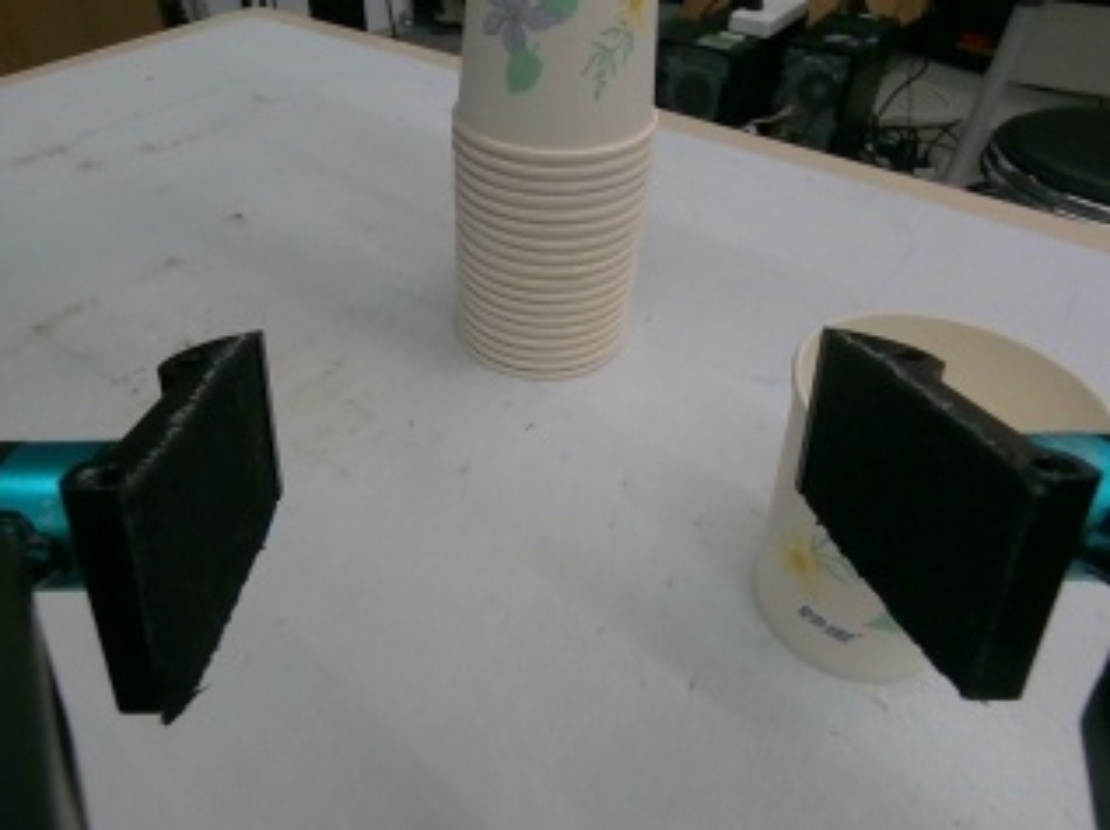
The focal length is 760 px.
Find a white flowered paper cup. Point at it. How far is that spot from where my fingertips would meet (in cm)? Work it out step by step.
Where the fingertips would meet: at (539, 463), depth ≈ 11.2 cm
White flowered paper cup: at (558, 54), depth ≈ 22.5 cm
Forward = object depth − fingertip depth = 22.5 − 11.2 = 11.3 cm
Right of the fingertips ≈ 1.5 cm
Down from the fingertips ≈ -11.5 cm
Straight-line distance = √(forward² + right² + down²) = √(11.3² + 1.5² + (-11.5)²) = 16.2 cm
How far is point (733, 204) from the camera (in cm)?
41.0
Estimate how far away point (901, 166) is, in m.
1.800
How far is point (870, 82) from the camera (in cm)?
163.1
